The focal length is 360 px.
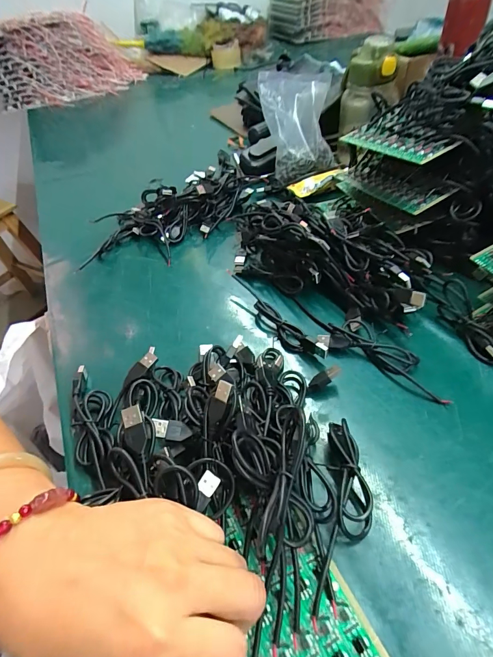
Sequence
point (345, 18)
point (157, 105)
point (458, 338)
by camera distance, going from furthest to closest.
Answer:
point (345, 18)
point (157, 105)
point (458, 338)

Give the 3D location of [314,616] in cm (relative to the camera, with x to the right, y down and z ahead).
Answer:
(3.9, 16.6, 20.9)

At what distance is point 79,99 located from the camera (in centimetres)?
104.0

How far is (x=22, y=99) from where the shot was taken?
1.01m

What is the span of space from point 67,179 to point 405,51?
1.00 meters

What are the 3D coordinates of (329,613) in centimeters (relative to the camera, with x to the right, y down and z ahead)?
(4.8, 16.5, 20.9)

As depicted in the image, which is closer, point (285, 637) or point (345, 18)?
point (285, 637)

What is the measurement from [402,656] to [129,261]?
45.8cm

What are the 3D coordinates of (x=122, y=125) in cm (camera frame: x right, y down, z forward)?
(-36.2, -59.4, 105.9)

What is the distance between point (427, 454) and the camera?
27.4 cm

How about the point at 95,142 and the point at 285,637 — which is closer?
the point at 285,637

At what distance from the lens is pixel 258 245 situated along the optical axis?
47.7cm

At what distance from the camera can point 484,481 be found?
0.26 m

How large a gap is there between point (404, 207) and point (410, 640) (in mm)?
380

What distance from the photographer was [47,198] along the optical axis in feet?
4.03

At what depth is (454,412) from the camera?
296 mm

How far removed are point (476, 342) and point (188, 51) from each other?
1319 mm

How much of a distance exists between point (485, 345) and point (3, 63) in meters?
1.29

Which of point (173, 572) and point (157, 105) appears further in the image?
point (157, 105)

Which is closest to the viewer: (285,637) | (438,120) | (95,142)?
(285,637)

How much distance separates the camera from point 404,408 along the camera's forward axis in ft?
0.99

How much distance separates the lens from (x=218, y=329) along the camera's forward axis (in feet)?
1.23

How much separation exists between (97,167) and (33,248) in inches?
12.93
